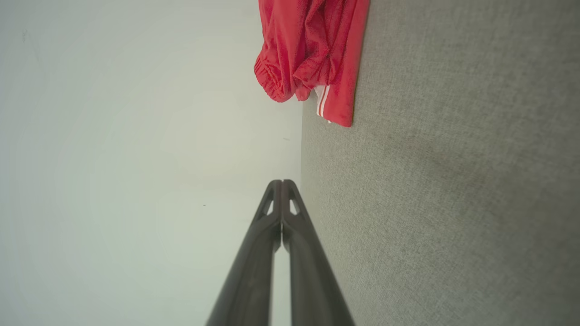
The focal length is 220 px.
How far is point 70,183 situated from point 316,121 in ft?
2.09

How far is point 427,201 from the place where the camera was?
13.6 cm

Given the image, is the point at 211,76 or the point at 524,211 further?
the point at 211,76

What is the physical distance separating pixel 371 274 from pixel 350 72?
173 mm

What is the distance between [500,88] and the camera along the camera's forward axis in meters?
0.10

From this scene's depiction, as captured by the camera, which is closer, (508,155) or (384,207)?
(508,155)

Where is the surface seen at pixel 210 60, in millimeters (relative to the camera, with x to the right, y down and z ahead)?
(-158, -205, 450)

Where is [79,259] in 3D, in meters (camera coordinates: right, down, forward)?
(-0.645, 0.304, 0.657)

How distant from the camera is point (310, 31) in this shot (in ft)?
0.52

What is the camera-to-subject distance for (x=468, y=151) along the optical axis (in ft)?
0.37

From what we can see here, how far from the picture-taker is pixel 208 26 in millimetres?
421

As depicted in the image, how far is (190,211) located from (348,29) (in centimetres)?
61.2

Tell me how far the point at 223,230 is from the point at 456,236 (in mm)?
656

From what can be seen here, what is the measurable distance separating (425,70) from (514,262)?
11.0cm

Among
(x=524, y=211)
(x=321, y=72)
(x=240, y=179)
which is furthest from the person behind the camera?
(x=240, y=179)

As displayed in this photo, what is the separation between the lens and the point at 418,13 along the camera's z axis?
0.14m

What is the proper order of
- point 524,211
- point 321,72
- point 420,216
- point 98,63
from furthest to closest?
point 98,63 → point 321,72 → point 420,216 → point 524,211

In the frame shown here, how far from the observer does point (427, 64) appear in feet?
0.44

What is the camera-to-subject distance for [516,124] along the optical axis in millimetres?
91

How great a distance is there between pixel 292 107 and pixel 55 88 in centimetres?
49.6

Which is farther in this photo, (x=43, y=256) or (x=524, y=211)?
(x=43, y=256)

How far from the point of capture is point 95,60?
41.7cm

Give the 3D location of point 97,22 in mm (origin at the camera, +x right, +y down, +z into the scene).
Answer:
(-350, -254, 388)
